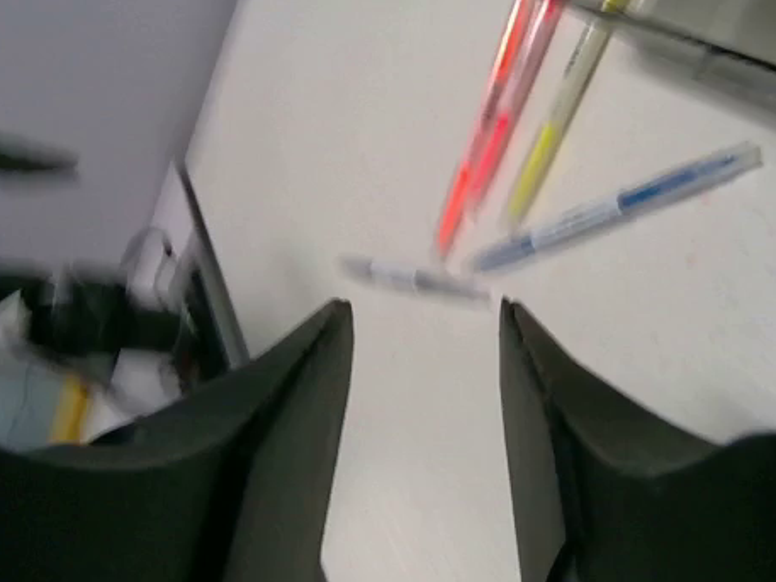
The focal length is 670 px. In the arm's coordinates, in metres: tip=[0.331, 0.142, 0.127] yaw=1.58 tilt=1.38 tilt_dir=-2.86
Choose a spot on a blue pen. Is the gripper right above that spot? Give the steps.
Blue pen: pixel (712, 170)
Where the gripper would land: (726, 367)
Error right in the image: about 0.008 m, after correcting for the viewing angle (in raw pixels, the point is left of the landing spot)
Error up in the image: about 0.067 m
Image right, in the arm's axes = (cos(yaw), sin(yaw)) = (cos(1.58), sin(1.58)) = (-0.009, 1.000)
Image up, in the arm's axes = (-sin(yaw), cos(yaw)) = (-1.000, -0.009)
Move = error right * image right + error up * image up = 0.008 * (-0.009, 1.000) + 0.067 * (-1.000, -0.009) = (-0.067, 0.007) m
Goal = tip + move = (0.331, 0.142) + (-0.067, 0.007) = (0.264, 0.149) m
Distance to move = sqrt((-0.067)^2 + 0.007^2) = 0.067 m
Lined up (within 0.02 m)? 0.067 >= 0.02, so no
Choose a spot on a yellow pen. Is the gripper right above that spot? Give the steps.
Yellow pen: pixel (583, 63)
Where the gripper would land: (726, 367)
Error right in the image: about -0.044 m
Error up in the image: about 0.137 m
Image right, in the arm's axes = (cos(yaw), sin(yaw)) = (cos(1.58), sin(1.58)) = (-0.009, 1.000)
Image up, in the arm's axes = (-sin(yaw), cos(yaw)) = (-1.000, -0.009)
Move = error right * image right + error up * image up = -0.044 * (-0.009, 1.000) + 0.137 * (-1.000, -0.009) = (-0.137, -0.045) m
Goal = tip + move = (0.331, 0.142) + (-0.137, -0.045) = (0.194, 0.097) m
Distance to move = sqrt((-0.137)^2 + (-0.045)^2) = 0.144 m
Lined up (within 0.02 m)? 0.144 >= 0.02, so no
